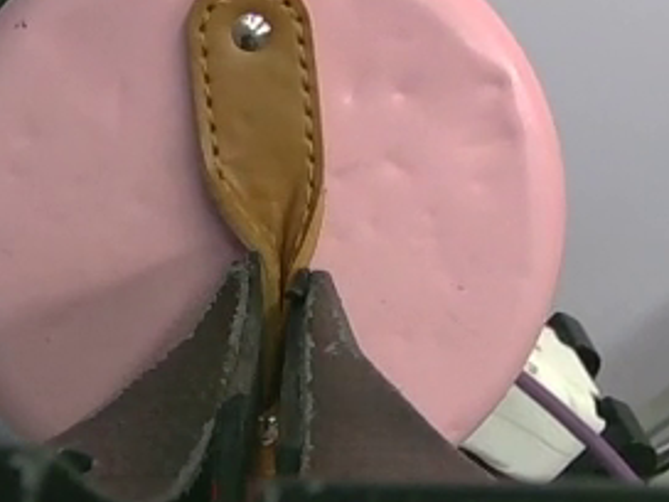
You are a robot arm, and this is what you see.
Distance of the spot at (75,163) from the lens?
5.7 inches
How far does the spot at (426,45) lie from the point of view of this shot?
5.9 inches
camera to the spot at (89,111) distance pls
5.7 inches
How far back from the lens is the spot at (151,141)?
5.8 inches
